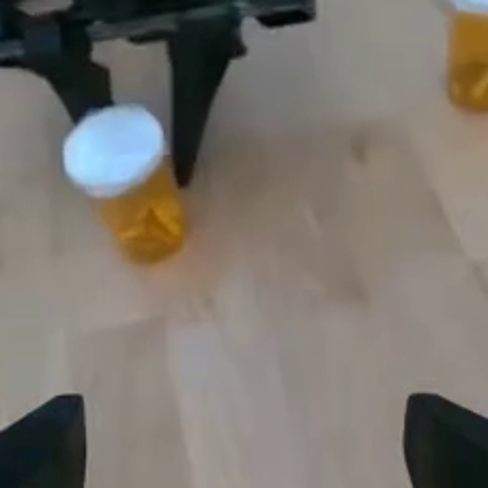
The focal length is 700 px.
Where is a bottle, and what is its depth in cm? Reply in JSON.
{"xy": [117, 160], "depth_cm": 30.0}
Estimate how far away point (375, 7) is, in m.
0.404
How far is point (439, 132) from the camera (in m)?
0.347
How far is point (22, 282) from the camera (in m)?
0.362
